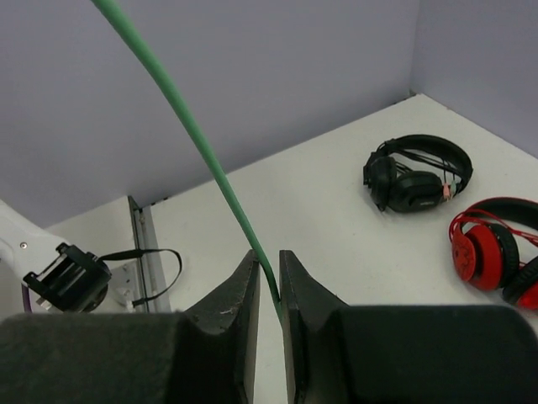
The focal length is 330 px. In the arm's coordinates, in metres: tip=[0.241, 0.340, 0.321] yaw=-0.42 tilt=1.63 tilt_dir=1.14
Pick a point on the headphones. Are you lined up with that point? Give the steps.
Headphones: pixel (400, 188)
Going straight down, the gripper lands: below the image
Error right in the image ≈ 0.162 m
Error up in the image ≈ 0.300 m
Image right, in the arm's axes = (cos(yaw), sin(yaw)) = (cos(-0.42), sin(-0.42)) = (0.913, -0.408)
Image up, in the arm's axes = (-sin(yaw), cos(yaw)) = (0.408, 0.913)
Move = error right × image right + error up × image up = 0.162 × (0.913, -0.408) + 0.300 × (0.408, 0.913) = (0.270, 0.208) m
Target = tip + move = (0.241, 0.340) + (0.270, 0.208) = (0.511, 0.548) m
Length of the move = √(0.270² + 0.208²) = 0.341 m
Lined up (within 0.02 m)? 0.341 ≥ 0.02, so no
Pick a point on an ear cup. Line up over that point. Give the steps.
Ear cup: pixel (505, 239)
Going straight down, the gripper lands: below the image
Error right in the image ≈ 0.252 m
Error up in the image ≈ 0.167 m
Image right, in the arm's axes = (cos(yaw), sin(yaw)) = (cos(-0.42), sin(-0.42)) = (0.913, -0.408)
Image up, in the arm's axes = (-sin(yaw), cos(yaw)) = (0.408, 0.913)
Move = error right × image right + error up × image up = 0.252 × (0.913, -0.408) + 0.167 × (0.408, 0.913) = (0.298, 0.050) m
Target = tip + move = (0.241, 0.340) + (0.298, 0.050) = (0.539, 0.390) m
Length of the move = √(0.298² + 0.050²) = 0.302 m
Lined up before the move (within 0.02 m)? 0.302 ≥ 0.02, so no
